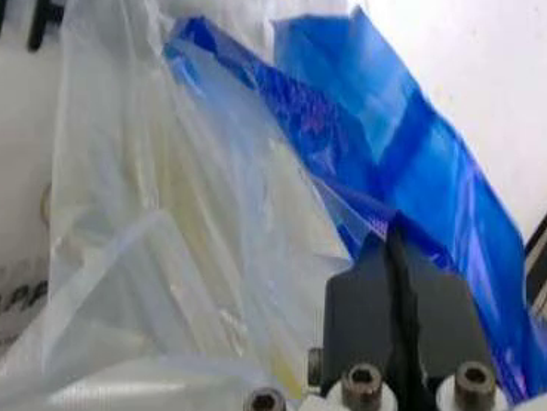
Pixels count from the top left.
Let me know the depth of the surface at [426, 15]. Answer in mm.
371 mm
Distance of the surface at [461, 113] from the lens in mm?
436 mm
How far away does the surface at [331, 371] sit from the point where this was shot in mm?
93 mm
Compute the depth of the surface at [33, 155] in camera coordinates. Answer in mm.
259 mm
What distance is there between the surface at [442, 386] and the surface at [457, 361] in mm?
7 mm
